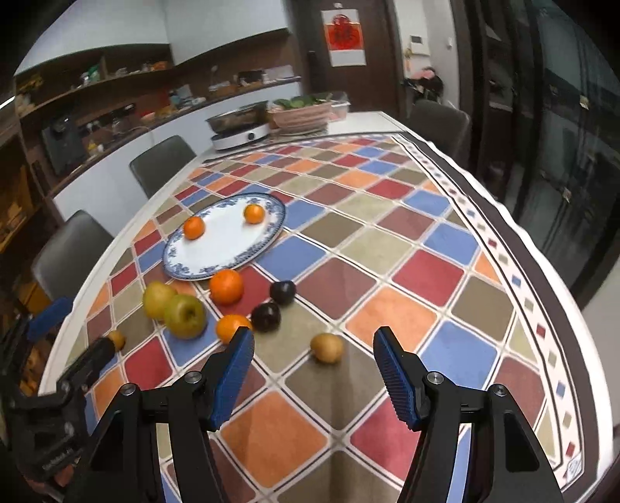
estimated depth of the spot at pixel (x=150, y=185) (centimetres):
77.0
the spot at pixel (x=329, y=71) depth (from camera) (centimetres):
171.8
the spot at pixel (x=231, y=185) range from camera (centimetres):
52.0
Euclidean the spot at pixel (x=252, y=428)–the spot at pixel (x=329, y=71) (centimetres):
255.3
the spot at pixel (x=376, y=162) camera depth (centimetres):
48.9
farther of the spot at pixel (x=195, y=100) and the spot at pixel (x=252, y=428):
spot at pixel (x=195, y=100)
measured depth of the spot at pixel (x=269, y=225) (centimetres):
34.3
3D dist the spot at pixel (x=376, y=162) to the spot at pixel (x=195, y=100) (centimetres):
207.8
